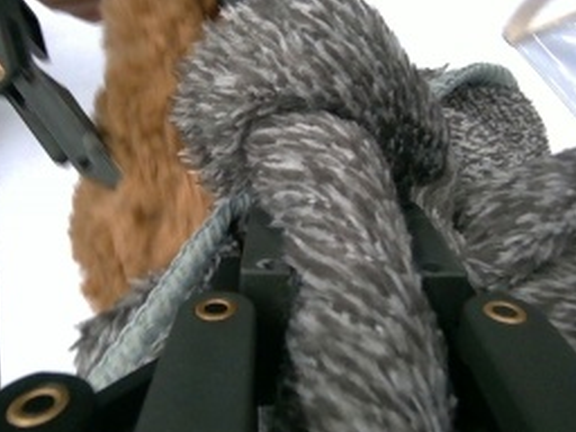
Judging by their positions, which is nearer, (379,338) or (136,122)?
(379,338)

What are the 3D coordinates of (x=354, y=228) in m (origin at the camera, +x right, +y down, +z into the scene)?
(0.010, 0.002, 0.077)

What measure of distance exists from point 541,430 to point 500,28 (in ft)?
0.896

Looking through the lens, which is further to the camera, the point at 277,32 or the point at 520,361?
the point at 277,32

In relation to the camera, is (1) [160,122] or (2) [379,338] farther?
(1) [160,122]

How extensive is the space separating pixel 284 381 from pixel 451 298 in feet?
0.095

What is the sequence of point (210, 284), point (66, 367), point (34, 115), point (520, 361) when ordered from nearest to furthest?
1. point (520, 361)
2. point (210, 284)
3. point (34, 115)
4. point (66, 367)

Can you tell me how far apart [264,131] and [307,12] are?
2.3cm

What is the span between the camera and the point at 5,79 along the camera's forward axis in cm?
12.9

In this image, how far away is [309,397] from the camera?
6.6 centimetres

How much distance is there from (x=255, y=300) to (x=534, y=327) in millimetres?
39

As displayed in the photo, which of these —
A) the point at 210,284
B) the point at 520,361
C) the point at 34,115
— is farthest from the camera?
the point at 34,115

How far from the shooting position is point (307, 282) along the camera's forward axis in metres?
0.075

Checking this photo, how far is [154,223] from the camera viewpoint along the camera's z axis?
0.135 meters

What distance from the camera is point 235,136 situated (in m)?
0.092

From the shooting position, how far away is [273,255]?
79 mm

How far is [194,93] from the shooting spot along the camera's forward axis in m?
0.094

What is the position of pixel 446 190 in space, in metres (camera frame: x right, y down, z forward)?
(0.036, -0.006, 0.111)

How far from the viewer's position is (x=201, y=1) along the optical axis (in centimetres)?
14.8

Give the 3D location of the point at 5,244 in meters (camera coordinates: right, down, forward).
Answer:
(-0.154, 0.015, 0.265)

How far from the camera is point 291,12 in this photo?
8.8cm

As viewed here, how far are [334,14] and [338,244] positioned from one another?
0.139 feet
